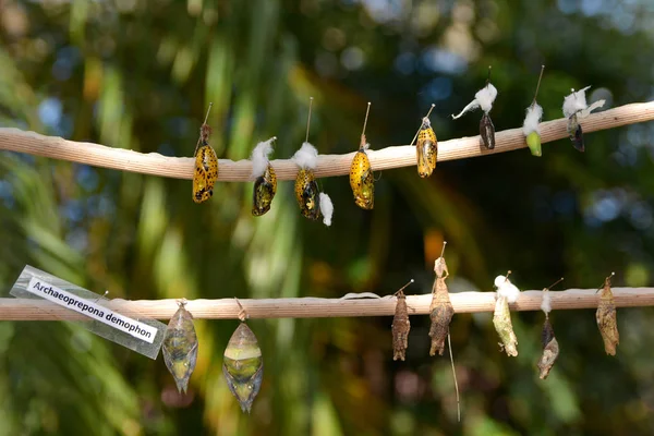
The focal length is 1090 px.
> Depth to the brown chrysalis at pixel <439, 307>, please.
about 0.468 m
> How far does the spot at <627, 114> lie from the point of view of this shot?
about 0.470 m
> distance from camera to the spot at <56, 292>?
about 0.462 m
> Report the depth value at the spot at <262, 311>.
about 0.465 m
